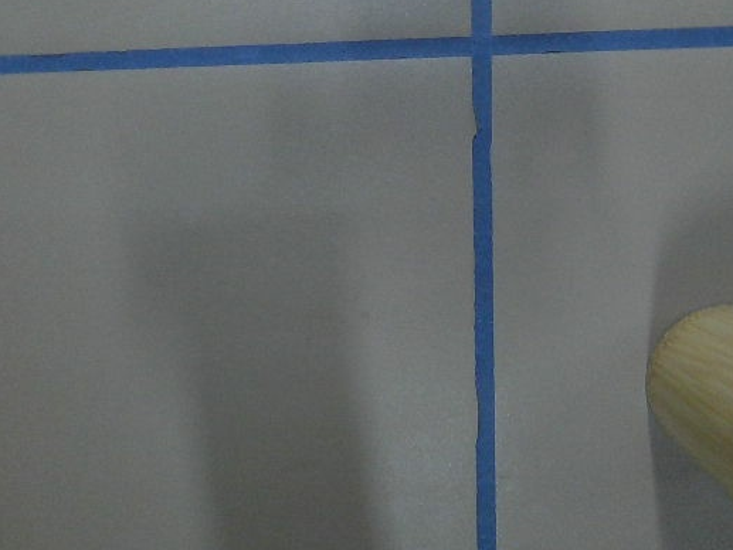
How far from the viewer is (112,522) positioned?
1.212 ft

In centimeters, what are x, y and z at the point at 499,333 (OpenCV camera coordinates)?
(7.0, 3.1, 34.1)

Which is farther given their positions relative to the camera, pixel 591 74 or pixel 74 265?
pixel 74 265

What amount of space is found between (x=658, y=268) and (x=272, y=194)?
0.665ft

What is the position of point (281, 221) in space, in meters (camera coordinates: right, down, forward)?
(-0.045, -0.028, 0.346)

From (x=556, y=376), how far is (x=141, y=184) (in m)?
0.241

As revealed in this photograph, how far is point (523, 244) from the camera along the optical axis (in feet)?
1.102

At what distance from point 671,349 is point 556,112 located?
13.0cm

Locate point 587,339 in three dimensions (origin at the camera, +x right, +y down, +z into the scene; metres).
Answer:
(0.114, 0.033, 0.338)

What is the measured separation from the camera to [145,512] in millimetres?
367

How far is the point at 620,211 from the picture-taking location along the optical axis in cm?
33.0

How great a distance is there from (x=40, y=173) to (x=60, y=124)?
2.9cm

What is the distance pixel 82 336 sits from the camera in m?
0.361

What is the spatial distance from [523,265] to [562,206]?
36 millimetres

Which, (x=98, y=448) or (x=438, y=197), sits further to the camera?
(x=98, y=448)

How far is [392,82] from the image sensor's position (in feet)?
1.098

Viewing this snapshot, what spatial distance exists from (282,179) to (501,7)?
142 mm

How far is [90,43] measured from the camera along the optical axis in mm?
347

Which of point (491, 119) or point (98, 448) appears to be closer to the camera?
point (491, 119)

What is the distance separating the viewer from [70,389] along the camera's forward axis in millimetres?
365

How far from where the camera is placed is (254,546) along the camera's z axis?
0.363m
